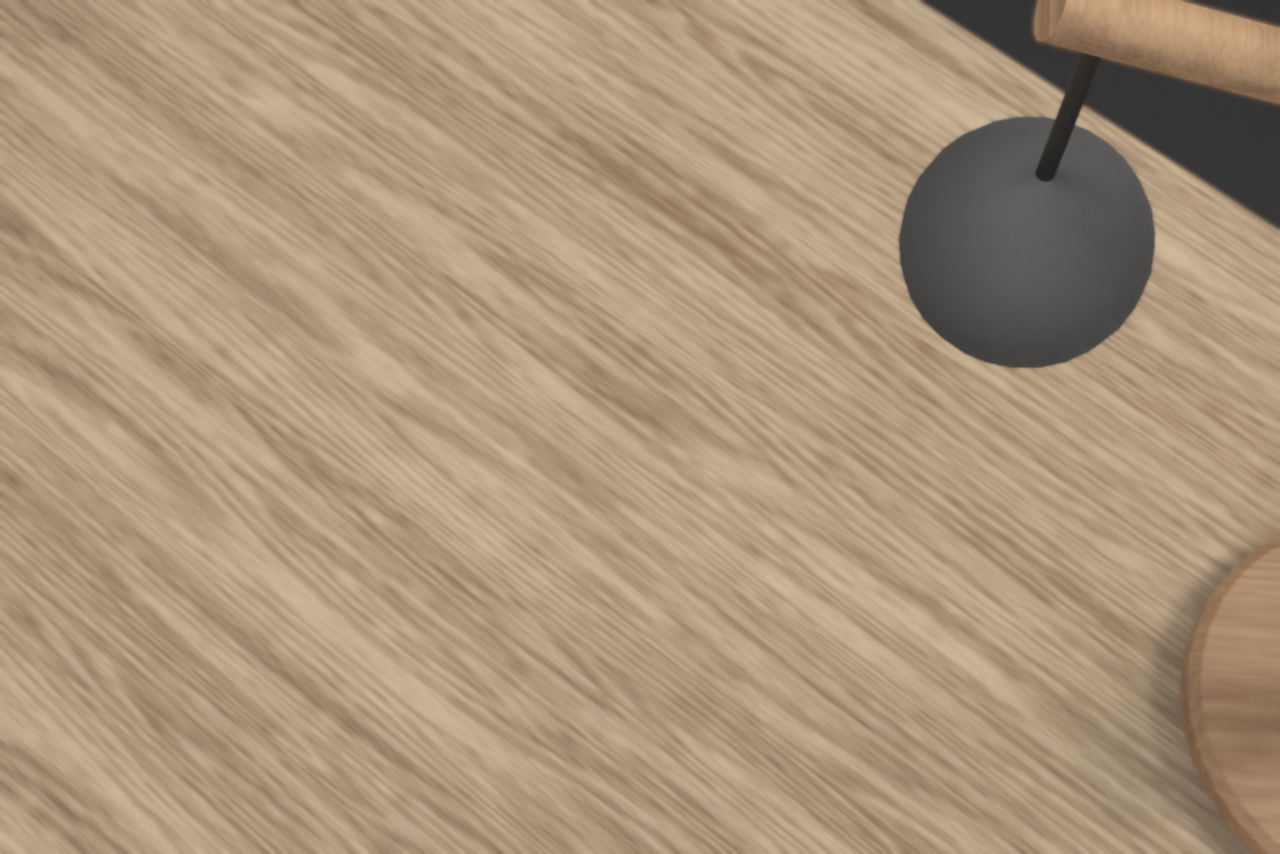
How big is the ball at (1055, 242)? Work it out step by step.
Actual span: about 4.1 cm
Edges: (899, 242), (1154, 242)
Span in the image = 1154 - 899 = 255 px
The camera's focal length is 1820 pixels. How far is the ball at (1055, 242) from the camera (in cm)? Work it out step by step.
Distance from the camera = focal length * actual span / span in the image = 1820 * 4.1 / 255 = 29.3 cm
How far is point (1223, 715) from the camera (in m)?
0.527
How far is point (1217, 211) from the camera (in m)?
0.611
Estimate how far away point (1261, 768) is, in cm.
52.0
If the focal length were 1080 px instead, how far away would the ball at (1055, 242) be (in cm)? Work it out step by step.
Distance from the camera = focal length * actual span / span in the image = 1080 * 4.1 / 255 = 17.4 cm
